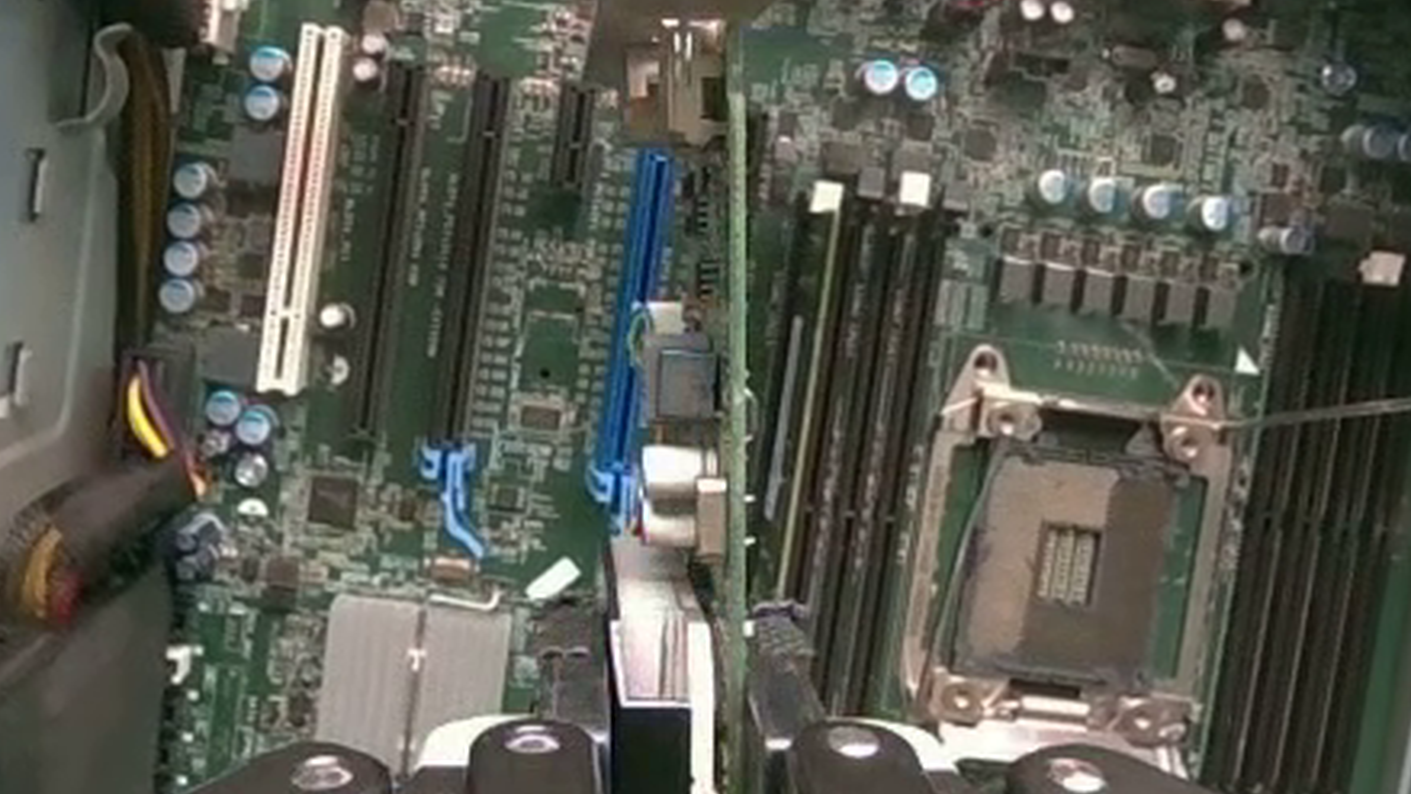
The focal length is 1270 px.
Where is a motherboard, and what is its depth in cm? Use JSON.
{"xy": [1030, 213], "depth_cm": 31.1}
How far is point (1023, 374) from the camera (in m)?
0.313
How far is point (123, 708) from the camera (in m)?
0.260
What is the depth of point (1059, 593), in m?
0.314
